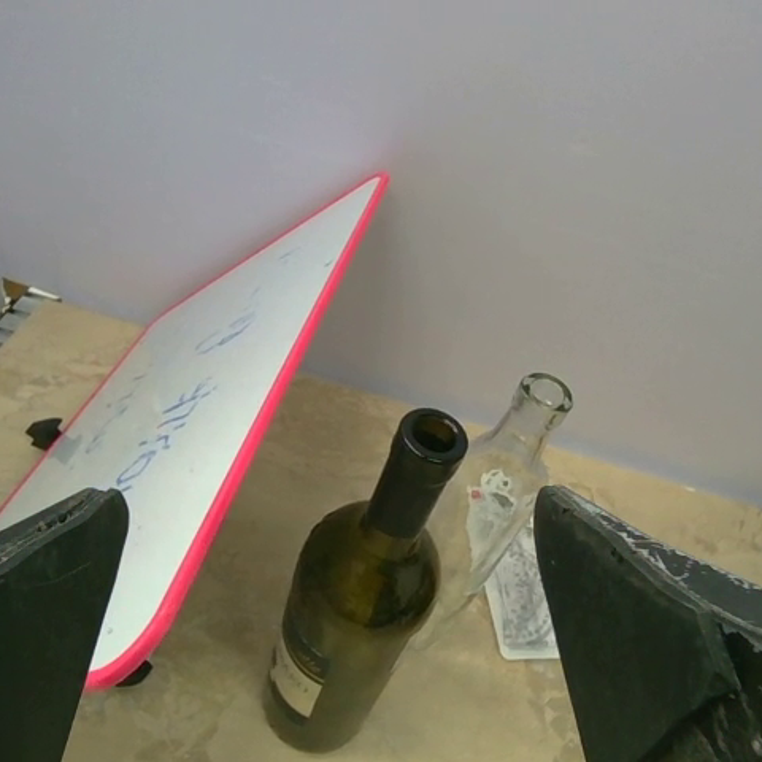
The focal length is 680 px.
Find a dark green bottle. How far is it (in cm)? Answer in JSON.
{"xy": [369, 572], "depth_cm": 32.4}
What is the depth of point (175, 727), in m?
0.45
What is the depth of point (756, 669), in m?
0.07
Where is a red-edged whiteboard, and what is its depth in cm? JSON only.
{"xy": [162, 435], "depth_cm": 37.8}
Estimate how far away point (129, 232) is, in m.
0.63
